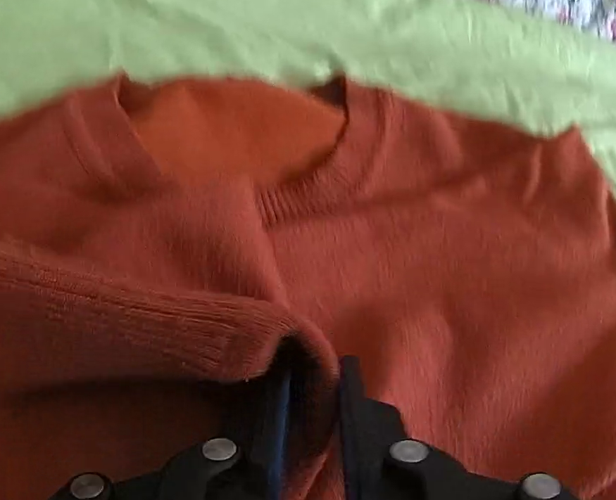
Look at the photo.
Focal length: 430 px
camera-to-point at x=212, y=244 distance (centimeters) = 15
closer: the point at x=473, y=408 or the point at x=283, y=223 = point at x=473, y=408
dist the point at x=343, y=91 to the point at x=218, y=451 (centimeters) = 21
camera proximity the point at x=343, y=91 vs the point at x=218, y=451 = point at x=218, y=451
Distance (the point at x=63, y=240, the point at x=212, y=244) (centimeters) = 6
